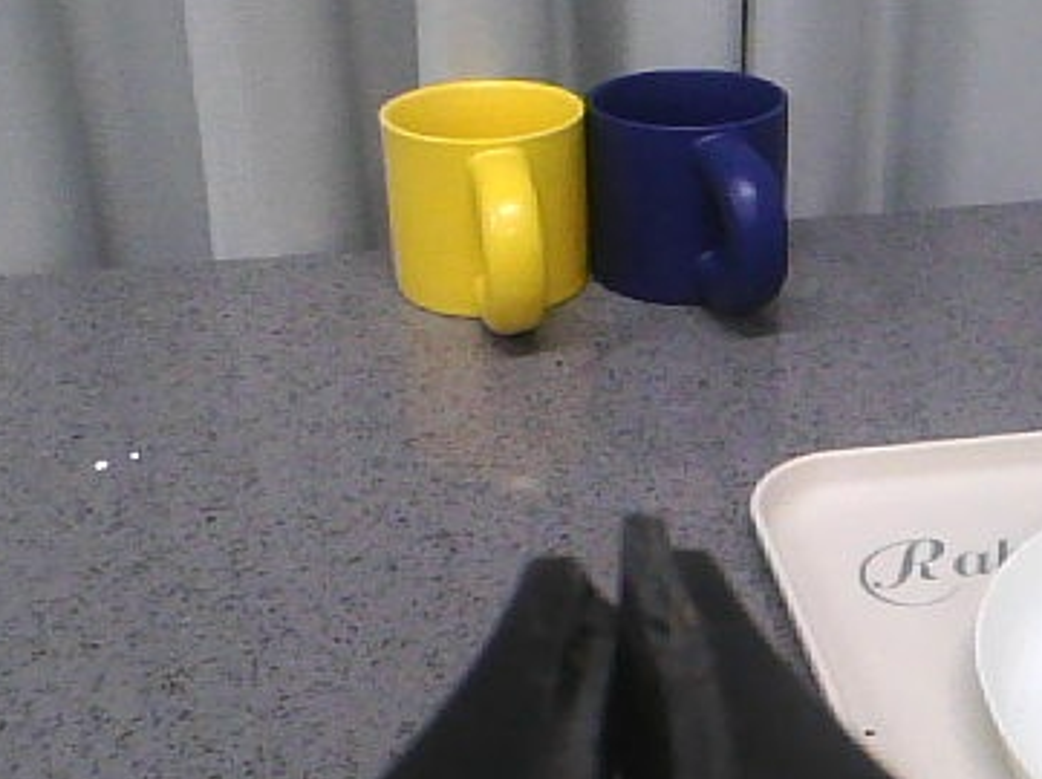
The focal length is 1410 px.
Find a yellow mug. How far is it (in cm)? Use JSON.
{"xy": [483, 157], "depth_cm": 56.7}
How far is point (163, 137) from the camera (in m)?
0.679
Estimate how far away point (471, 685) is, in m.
0.096
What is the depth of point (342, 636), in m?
0.413
